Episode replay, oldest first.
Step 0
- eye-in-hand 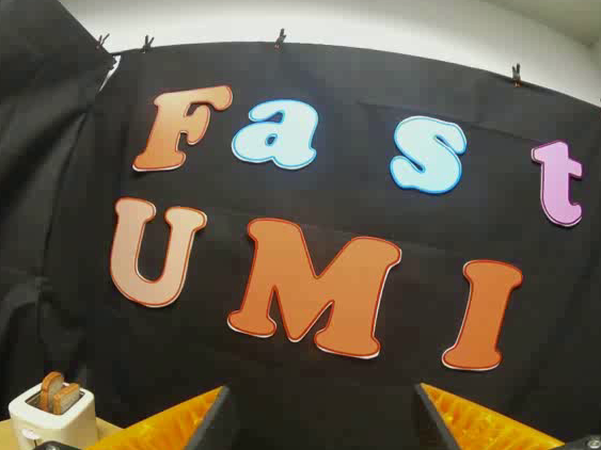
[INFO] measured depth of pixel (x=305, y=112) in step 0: 908 millimetres
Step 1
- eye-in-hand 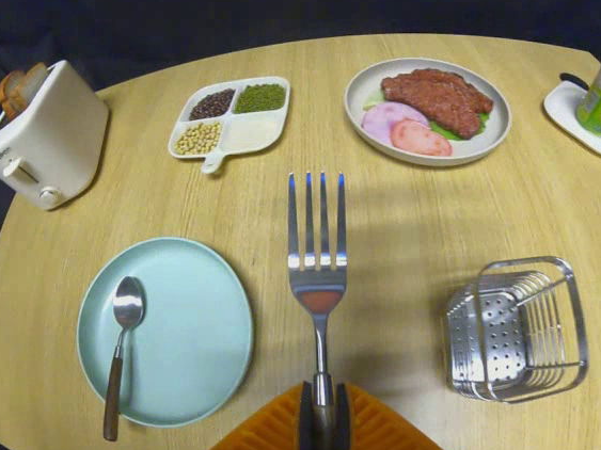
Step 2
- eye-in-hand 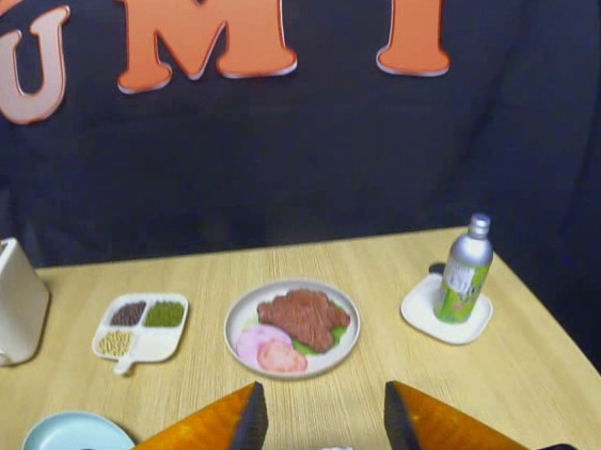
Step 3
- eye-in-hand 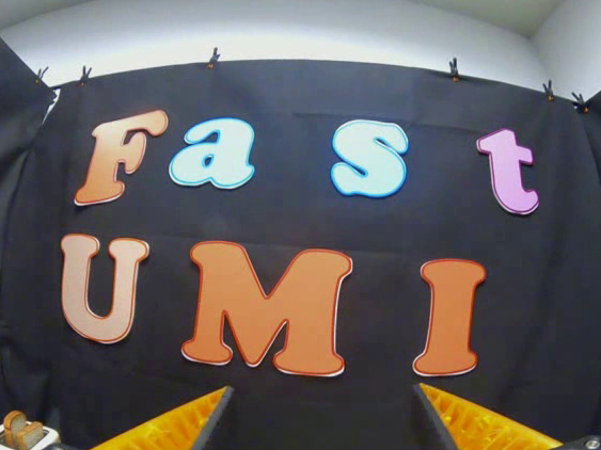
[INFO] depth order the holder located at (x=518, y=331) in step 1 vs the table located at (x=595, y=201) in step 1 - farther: The table
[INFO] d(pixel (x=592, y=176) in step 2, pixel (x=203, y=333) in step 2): 974 millimetres
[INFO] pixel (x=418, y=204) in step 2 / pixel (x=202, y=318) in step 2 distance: 540 millimetres
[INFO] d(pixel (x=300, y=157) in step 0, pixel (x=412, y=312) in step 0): 515 millimetres
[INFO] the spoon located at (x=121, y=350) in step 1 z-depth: 295 millimetres
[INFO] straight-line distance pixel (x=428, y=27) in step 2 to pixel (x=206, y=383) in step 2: 794 millimetres
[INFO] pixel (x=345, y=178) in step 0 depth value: 841 millimetres
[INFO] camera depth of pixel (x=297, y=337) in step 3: 706 millimetres
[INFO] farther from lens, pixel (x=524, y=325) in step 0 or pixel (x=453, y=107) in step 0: Pixel (x=453, y=107) in step 0
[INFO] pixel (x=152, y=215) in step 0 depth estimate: 935 millimetres
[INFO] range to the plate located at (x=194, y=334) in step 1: 313 millimetres
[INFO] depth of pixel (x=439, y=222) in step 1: 331 millimetres
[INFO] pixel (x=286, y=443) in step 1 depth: 87 millimetres
